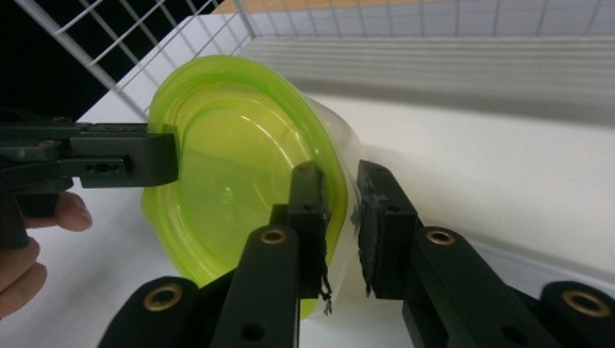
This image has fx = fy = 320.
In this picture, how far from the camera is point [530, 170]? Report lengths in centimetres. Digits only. 16.1
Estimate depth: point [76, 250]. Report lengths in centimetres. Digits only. 26.6
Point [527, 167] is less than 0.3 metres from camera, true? Yes
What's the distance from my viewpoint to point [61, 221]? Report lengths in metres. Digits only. 0.164
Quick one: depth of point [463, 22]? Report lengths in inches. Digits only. 9.8
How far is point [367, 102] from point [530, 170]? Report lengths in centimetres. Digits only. 11.0
